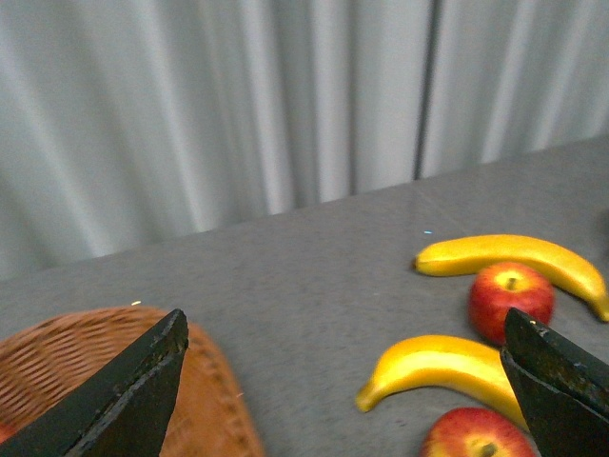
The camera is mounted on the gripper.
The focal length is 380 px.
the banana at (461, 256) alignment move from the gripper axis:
16 centimeters to the right / 16 centimeters down
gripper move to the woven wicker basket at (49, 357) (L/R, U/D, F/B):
22 centimeters to the left / 18 centimeters down / 15 centimeters forward
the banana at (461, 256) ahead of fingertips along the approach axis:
27 centimeters
